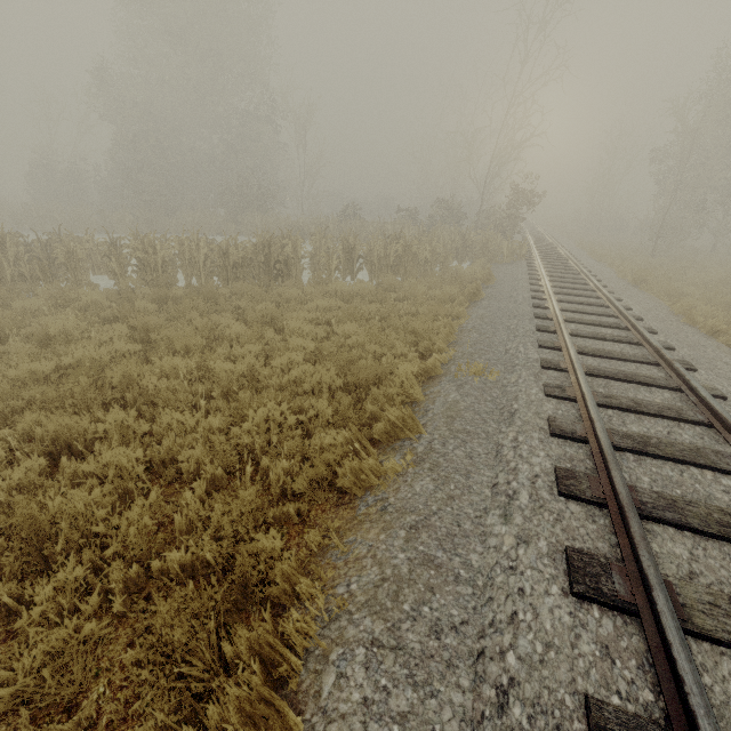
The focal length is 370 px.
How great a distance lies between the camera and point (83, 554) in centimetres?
305

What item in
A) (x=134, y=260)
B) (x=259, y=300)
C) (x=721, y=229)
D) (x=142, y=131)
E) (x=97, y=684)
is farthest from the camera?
(x=142, y=131)

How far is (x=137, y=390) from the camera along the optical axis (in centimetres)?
559

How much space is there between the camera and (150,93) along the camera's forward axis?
29.8m

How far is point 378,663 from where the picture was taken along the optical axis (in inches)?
90.1

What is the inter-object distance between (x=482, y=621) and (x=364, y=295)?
977 centimetres

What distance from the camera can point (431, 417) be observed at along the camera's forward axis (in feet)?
16.7

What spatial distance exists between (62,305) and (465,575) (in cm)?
1127

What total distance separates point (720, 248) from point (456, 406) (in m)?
33.5

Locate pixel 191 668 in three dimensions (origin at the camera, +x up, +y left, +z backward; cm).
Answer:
(-195, 112, -235)

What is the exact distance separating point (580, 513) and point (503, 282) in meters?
11.3

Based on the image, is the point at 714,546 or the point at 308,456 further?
the point at 308,456

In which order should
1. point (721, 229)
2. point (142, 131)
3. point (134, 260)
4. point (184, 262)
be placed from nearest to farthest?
1. point (184, 262)
2. point (134, 260)
3. point (721, 229)
4. point (142, 131)

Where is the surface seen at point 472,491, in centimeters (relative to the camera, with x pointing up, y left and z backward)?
(-127, -108, -368)

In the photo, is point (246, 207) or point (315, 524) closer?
point (315, 524)

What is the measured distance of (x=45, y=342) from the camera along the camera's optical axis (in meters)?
7.08

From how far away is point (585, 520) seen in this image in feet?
10.5

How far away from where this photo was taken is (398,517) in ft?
11.1

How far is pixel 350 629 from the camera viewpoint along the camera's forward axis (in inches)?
98.5

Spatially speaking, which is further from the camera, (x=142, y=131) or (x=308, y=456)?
(x=142, y=131)

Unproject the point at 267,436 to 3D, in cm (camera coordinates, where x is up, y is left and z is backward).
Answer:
(-92, 125, -469)

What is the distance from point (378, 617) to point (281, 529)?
61.3 inches
